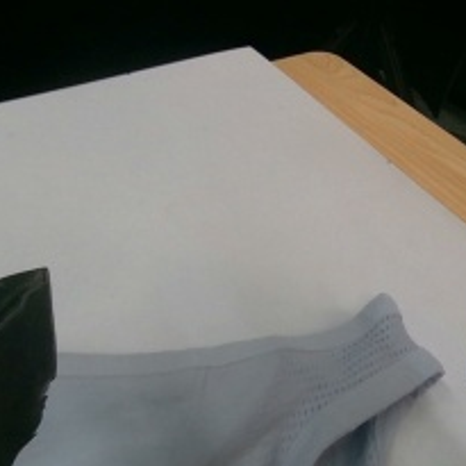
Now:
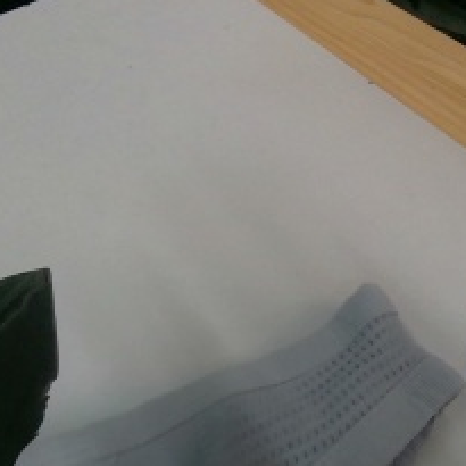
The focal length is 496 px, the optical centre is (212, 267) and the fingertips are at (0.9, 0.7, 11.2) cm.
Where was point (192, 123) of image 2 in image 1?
[247, 173]
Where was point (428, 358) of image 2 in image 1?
[419, 348]
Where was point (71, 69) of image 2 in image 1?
[162, 123]
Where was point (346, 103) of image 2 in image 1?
[368, 174]
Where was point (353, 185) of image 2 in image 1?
[368, 231]
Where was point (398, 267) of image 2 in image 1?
[399, 292]
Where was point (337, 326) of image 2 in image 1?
[359, 320]
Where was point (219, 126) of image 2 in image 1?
[268, 177]
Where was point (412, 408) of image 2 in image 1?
[404, 377]
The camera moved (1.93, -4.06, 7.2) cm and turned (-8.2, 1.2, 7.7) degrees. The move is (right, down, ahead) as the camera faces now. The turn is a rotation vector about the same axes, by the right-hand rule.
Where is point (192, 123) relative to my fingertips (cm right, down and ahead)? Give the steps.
Match in image 1: (247, 173)
Lens distortion: small
Without the rotation = (247, 173) rotated by (8.2, -1.2, -7.7) degrees = (219, 94)
Parallax in y = 94 − 123 = -29 px
Pixels from centre = 94 − 267 = -173 px
Depth = (focal length × move down − pixels from centre × move ahead) ÷ parallax = (496 × (-4.06) − (-173) × 7.2) ÷ (-29) = (-2013.76 − (-1245.6)) ÷ (-29) = -768.16 ÷ (-29) = 26.5 cm
Right of the camera = (x − centre x) × depth ÷ focal length = (192 − 212) × 26.5 ÷ 496 = -1.1 cm
Down from the camera = (y − centre y) × depth ÷ focal length = (123 − 267) × 26.5 ÷ 496 = -7.7 cm
Offset = (right, down, depth) − fingertips = (-1.1, -7.7, 26.5) − (0.9, 0.7, 11.2) = (-2.0, -8.4, 15.3) cm
Between the fingers? no
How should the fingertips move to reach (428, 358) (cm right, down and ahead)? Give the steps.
Match in image 1: (419, 348)
Lens distortion: small
Without the rotation = (419, 348) rotated by (8.2, -1.2, -7.7) degrees = (409, 249)
Parallax in y = 249 − 358 = -109 px
Pixels from centre = 249 − 267 = -18 px
Depth = (focal length × move down − pixels from centre × move ahead) ÷ parallax = (496 × (-4.06) − (-18) × 7.2) ÷ (-109) = (-2013.76 − (-129.6)) ÷ (-109) = -1884.16 ÷ (-109) = 17.3 cm
Right of the camera = (x − centre x) × depth ÷ focal length = (428 − 212) × 17.3 ÷ 496 = 7.5 cm
Down from the camera = (y − centre y) × depth ÷ focal length = (358 − 267) × 17.3 ÷ 496 = 3.2 cm
Offset = (right, down, depth) − fingertips = (7.5, 3.2, 17.3) − (0.9, 0.7, 11.2) = (6.6, 2.5, 6.1) cm
Between the fingers? no
